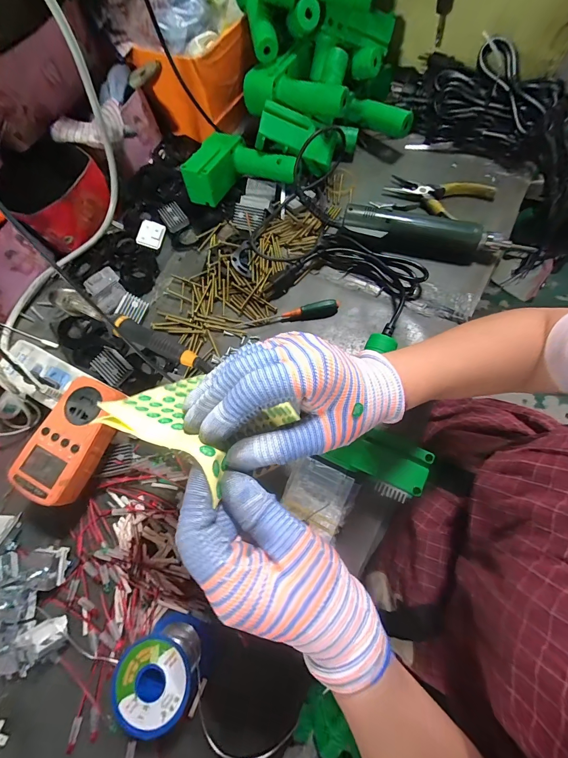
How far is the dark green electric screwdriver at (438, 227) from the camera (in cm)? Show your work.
Edges: (342, 220), (536, 249)
Real size parallel to the image plane ≈ 27.2 cm
Size in pixels = √((536 - 342)² + (249 - 220)²) = 196 px
Focal length ≈ 320 px
Depth = focal length × real size / size in pixels = 320 × 27.2 / 196 = 44.4 cm
